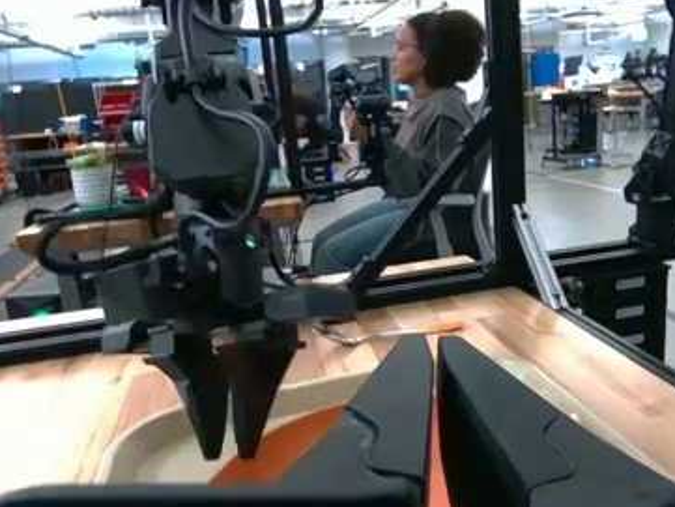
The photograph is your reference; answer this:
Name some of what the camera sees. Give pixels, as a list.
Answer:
- seated person (416,143)

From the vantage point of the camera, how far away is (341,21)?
4.920 meters

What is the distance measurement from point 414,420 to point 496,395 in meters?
0.014

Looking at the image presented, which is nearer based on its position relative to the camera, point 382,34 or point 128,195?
point 128,195

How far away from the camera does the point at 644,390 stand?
0.504m

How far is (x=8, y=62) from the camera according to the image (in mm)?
5111

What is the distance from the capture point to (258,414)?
406 mm

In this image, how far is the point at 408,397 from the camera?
7.8 cm

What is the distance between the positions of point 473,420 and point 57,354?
2.517 feet

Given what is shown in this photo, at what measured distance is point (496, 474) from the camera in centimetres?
6.7

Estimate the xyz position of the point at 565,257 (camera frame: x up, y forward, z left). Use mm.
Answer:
(-5, 840, -326)

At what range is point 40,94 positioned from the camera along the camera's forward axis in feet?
16.771

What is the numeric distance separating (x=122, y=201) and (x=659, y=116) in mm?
1718

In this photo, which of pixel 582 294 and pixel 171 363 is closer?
pixel 171 363

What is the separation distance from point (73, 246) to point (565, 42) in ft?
14.774

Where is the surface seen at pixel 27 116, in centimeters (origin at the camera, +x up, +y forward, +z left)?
(111.2, 516.5, 251.7)

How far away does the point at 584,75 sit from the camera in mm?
4892

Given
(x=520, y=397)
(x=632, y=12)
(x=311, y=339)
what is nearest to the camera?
(x=520, y=397)
